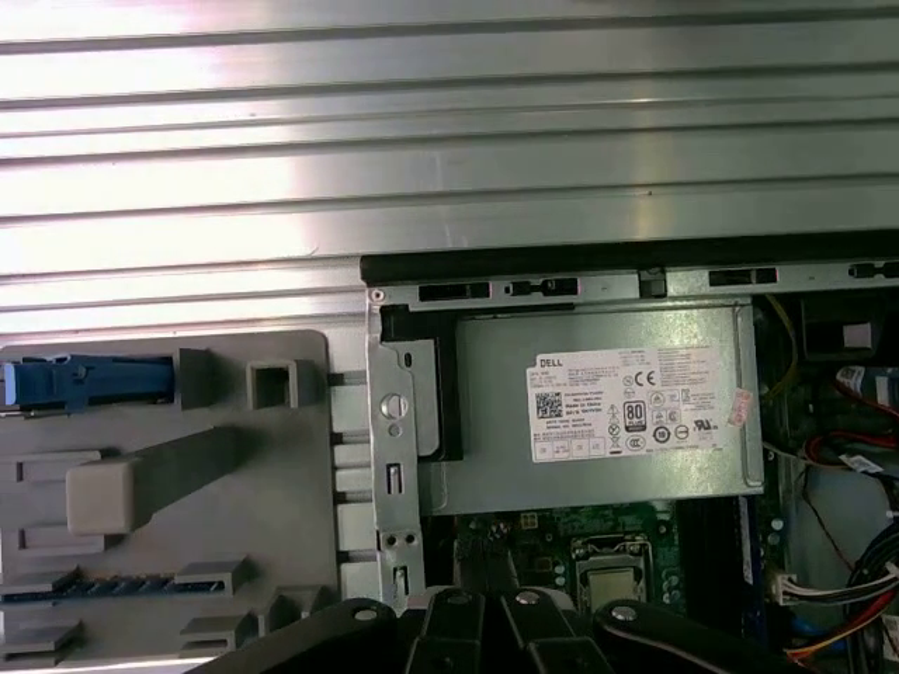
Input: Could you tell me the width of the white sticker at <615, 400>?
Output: around 4.2 centimeters
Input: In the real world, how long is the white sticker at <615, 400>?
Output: around 7.8 centimeters
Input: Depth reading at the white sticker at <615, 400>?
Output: around 22.0 centimeters
